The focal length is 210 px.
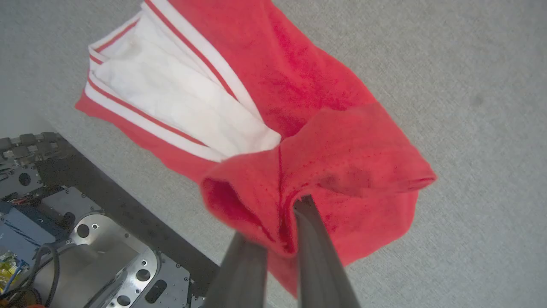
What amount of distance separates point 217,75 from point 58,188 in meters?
0.494

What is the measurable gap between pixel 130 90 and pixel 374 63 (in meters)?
0.192

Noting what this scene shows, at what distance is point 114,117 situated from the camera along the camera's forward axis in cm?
17.0

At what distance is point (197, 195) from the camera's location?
0.633 ft

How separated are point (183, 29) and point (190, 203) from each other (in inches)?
5.67

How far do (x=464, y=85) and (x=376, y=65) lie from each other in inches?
3.18

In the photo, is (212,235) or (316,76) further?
(212,235)

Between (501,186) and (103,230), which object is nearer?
(501,186)

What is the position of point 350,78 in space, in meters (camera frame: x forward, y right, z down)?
(0.161, 0.057, -0.058)

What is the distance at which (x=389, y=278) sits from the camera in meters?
0.195

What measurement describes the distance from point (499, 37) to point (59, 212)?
72.7cm

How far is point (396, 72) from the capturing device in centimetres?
17.2

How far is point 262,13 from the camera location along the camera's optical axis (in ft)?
0.507

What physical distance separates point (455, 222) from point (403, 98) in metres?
0.123

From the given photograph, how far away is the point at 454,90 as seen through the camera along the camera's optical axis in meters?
0.175

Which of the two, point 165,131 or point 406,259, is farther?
point 406,259

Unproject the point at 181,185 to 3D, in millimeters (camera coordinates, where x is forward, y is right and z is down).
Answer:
(192, -85, 29)

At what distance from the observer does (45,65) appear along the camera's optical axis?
0.180m

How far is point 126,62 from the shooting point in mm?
153

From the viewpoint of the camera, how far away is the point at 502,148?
0.599 feet

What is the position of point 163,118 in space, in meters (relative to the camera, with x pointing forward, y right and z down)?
(0.164, -0.087, -0.028)

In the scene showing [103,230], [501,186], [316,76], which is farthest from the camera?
[103,230]

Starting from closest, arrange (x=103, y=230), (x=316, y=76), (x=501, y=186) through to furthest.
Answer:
1. (x=316, y=76)
2. (x=501, y=186)
3. (x=103, y=230)
